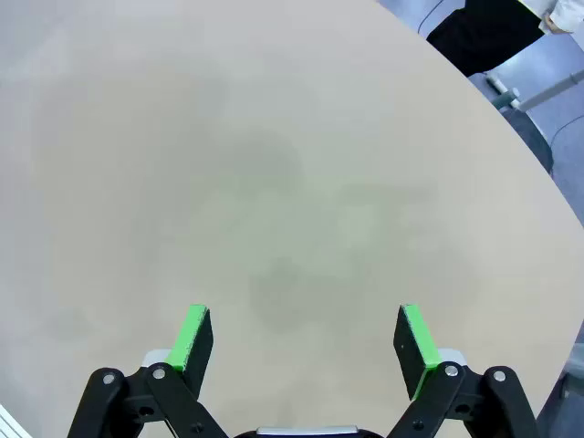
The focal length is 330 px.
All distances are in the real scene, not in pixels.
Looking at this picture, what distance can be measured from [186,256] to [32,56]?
11.25 inches

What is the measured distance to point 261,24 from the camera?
0.935ft

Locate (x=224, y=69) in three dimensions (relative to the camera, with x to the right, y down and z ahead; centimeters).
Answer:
(-6.3, -14.2, 27.3)

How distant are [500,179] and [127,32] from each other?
42.3cm

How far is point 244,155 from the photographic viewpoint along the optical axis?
10.52 inches

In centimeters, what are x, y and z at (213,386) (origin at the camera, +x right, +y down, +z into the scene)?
(-6.4, 12.9, 24.1)

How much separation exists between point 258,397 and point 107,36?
0.368 meters

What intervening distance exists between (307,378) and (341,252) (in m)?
0.109

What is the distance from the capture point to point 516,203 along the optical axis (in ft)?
1.039

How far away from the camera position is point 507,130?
12.96 inches

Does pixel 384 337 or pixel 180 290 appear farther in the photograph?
pixel 384 337

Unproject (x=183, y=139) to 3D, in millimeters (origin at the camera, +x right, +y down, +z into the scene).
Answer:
(-91, -73, 260)

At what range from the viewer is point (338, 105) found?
28.8 centimetres

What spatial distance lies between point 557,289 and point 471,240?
0.170 meters

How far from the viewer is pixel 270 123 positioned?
274 mm

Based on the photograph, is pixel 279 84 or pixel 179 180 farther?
pixel 279 84

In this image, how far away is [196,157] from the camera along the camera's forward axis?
260 millimetres

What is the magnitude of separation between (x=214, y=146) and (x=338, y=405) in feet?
0.801

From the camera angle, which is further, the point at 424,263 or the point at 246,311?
the point at 424,263

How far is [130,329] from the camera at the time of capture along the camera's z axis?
0.772ft

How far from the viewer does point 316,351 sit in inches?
10.18
